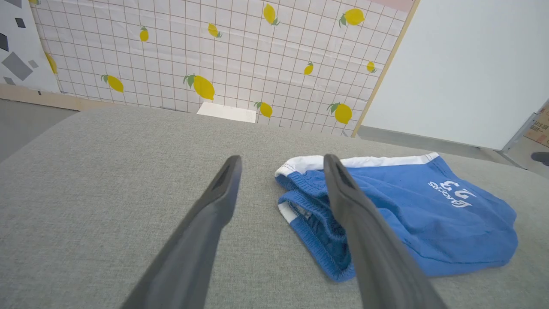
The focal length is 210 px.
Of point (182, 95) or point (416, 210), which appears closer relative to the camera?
point (416, 210)

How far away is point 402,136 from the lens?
4.020ft

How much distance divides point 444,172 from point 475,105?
3.814 feet

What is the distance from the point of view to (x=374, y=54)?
778mm

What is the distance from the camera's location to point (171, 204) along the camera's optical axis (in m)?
0.212

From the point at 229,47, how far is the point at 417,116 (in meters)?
1.053

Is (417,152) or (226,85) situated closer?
(417,152)

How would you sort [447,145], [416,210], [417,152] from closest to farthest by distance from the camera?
[416,210]
[417,152]
[447,145]

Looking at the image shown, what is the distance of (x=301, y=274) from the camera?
178 millimetres

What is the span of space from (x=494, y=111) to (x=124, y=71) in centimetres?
186.1

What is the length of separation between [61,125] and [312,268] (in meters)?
0.391

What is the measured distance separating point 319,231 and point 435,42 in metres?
1.148

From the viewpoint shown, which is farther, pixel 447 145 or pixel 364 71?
pixel 447 145

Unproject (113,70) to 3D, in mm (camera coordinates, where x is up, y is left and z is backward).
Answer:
(289, 607, -782)

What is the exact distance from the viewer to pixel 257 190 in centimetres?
24.7

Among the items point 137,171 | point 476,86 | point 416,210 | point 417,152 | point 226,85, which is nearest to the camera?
point 416,210

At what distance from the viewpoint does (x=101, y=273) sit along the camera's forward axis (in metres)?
0.153

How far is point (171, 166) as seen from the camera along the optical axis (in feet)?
0.840

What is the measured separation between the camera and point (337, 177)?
0.321 feet

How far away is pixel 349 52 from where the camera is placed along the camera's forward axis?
77.2cm

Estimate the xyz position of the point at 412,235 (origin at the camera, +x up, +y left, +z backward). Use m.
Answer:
(-0.083, -0.130, -0.192)

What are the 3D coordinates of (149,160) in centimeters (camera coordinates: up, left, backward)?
(-1.7, 15.3, -25.8)

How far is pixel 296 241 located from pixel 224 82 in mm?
743
